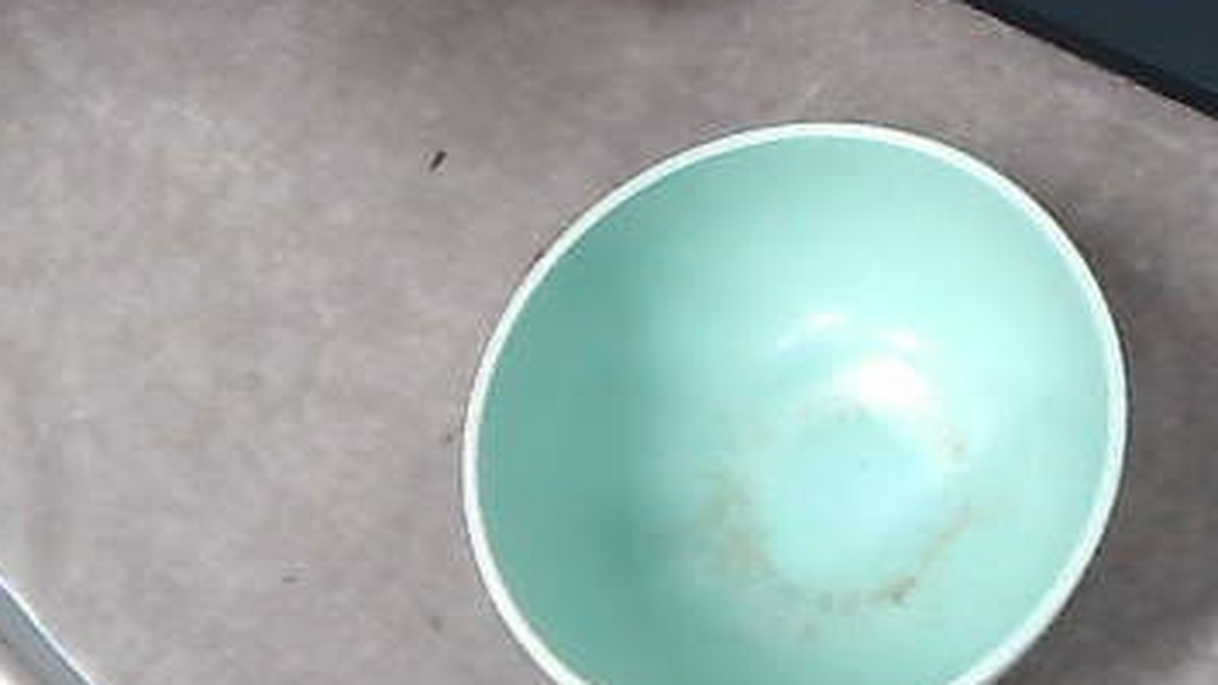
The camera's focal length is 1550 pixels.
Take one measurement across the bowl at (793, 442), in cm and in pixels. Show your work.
Physical size ≈ 12.0 cm
Opposite edges: (462, 442), (1126, 442)
Size in pixels = 1126 − 462 = 664 px
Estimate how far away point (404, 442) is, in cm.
36.8
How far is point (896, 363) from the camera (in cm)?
32.4
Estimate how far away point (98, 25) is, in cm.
45.3
